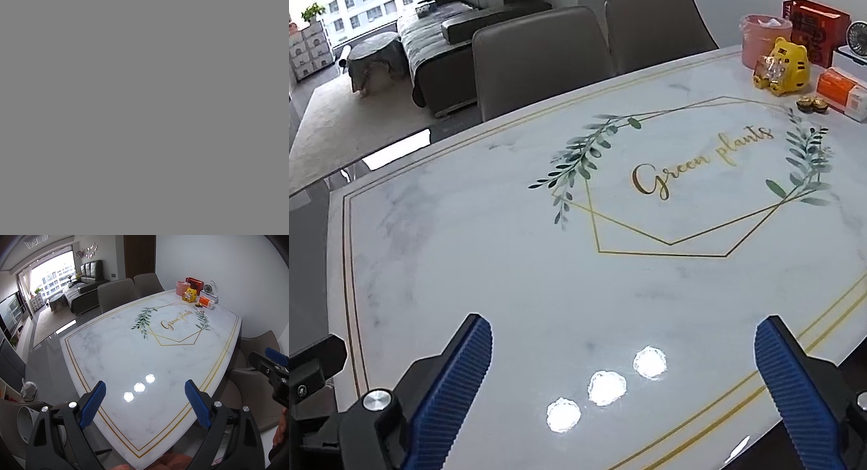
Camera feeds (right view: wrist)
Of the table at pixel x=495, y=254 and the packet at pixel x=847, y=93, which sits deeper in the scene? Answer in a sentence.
In this photo, of the table at pixel x=495, y=254 and the packet at pixel x=847, y=93, the more distant one is the packet.

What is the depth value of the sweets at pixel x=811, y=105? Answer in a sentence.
The depth of the sweets at pixel x=811, y=105 is 72.5cm.

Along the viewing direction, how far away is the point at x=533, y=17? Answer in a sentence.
The z-distance from the camera to the point at x=533, y=17 is 106.0cm.

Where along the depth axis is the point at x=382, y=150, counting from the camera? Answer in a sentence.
From the look of it, the point at x=382, y=150 is 239.4cm from the camera.

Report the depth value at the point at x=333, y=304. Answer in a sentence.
The estimated depth of the point at x=333, y=304 from the camera is 54.0cm.

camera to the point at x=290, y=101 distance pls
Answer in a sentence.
Seen from the camera, the point at x=290, y=101 lies at a depth of 397.9cm.

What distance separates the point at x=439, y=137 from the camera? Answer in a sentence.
The distance between the lens and the point at x=439, y=137 is 237.1cm.

